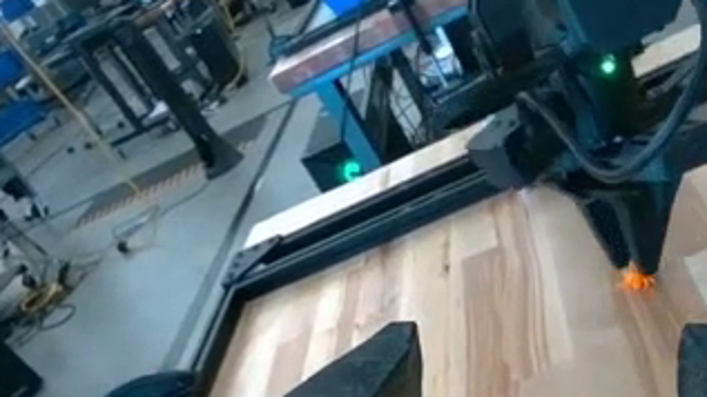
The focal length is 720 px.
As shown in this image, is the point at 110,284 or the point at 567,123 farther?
the point at 110,284

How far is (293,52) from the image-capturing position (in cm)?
182.7

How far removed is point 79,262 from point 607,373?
4469mm

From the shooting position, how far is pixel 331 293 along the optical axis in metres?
0.687

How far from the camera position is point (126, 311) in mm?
3511

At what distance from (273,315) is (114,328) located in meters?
2.885

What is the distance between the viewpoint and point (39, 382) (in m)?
3.320

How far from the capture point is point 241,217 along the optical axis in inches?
148.39

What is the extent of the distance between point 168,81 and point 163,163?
0.848m

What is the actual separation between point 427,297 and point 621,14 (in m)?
0.319

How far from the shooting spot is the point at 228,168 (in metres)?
4.617

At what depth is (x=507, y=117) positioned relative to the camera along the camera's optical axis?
410 mm

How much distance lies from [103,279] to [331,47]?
276.0 centimetres

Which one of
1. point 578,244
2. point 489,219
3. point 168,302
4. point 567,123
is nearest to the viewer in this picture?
point 567,123

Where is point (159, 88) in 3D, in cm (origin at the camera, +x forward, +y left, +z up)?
(472.7, 114.5, 66.4)

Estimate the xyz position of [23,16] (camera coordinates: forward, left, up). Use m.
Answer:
(5.390, 2.165, 1.209)

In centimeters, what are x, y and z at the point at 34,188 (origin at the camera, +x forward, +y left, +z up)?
(591.2, 232.6, 6.1)

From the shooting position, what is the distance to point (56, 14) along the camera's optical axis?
543.6 centimetres

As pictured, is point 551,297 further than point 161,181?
No

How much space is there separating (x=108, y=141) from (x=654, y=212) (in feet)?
19.996

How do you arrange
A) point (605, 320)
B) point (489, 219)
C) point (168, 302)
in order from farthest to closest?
point (168, 302) > point (489, 219) > point (605, 320)

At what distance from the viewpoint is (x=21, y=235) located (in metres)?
4.941
